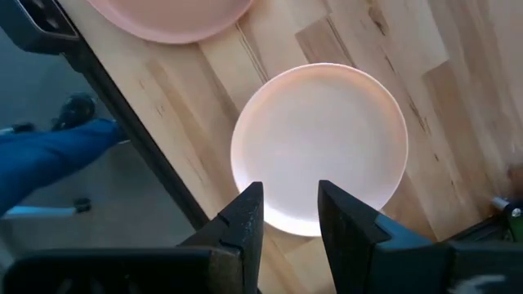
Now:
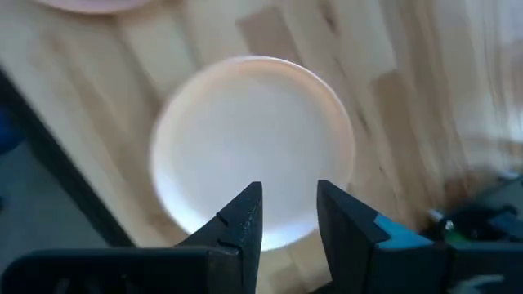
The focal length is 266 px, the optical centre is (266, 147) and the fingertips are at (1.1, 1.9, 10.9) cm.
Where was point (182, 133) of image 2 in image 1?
[254, 136]
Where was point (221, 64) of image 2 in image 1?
[284, 74]
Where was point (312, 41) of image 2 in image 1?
[363, 44]
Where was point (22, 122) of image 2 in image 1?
[129, 128]
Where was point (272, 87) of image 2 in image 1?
[328, 89]
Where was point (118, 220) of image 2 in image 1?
[204, 211]
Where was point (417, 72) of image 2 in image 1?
[470, 60]
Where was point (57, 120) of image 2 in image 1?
[155, 127]
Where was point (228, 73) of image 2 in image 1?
[290, 81]
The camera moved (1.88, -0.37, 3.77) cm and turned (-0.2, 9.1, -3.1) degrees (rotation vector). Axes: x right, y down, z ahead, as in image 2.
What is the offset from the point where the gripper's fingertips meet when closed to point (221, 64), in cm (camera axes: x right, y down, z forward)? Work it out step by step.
In image 1: (284, 74)
Lens distortion: small
Corrected for the turn = (284, 74) rotated by (0.2, -9.1, 3.1) degrees = (246, 73)
Shift in x = 246 − 221 = 25 px
Pixels from centre = 246 − 266 = -20 px
Depth = (focal length × move right − pixels from centre × move ahead) ÷ shift = (266 × 1.88 − (-20) × 3.77) ÷ 25 = (500.08 − (-75.4)) ÷ 25 = 575.48 ÷ 25 = 23.0 cm
Right of the camera = (x − centre x) × depth ÷ focal length = (221 − 266) × 23.0 ÷ 266 = -3.9 cm
Down from the camera = (y − centre y) × depth ÷ focal length = (64 − 147) × 23.0 ÷ 266 = -7.2 cm
From the fingertips = (right, down, depth) − fingertips = (-3.9, -7.2, 23.0) − (1.1, 1.9, 10.9) = (-5.0, -9.1, 12.1) cm
Between the fingers? no
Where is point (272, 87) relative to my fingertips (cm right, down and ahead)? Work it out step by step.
In image 1: (328, 89)
Lens distortion: small
Corrected for the turn = (328, 89) rotated by (0.2, -9.1, 3.1) degrees = (288, 92)
Shift in x = 288 − 272 = 16 px
Pixels from centre = 288 − 266 = 22 px
Depth = (focal length × move right − pixels from centre × move ahead) ÷ shift = (266 × 1.88 − 22 × 3.77) ÷ 16 = (500.08 − 82.94) ÷ 16 = 417.14 ÷ 16 = 26.1 cm
Right of the camera = (x − centre x) × depth ÷ focal length = (272 − 266) × 26.1 ÷ 266 = 0.6 cm
Down from the camera = (y − centre y) × depth ÷ focal length = (87 − 147) × 26.1 ÷ 266 = -5.9 cm
From the fingertips = (right, down, depth) − fingertips = (0.6, -5.9, 26.1) − (1.1, 1.9, 10.9) = (-0.5, -7.8, 15.2) cm
Between the fingers? no
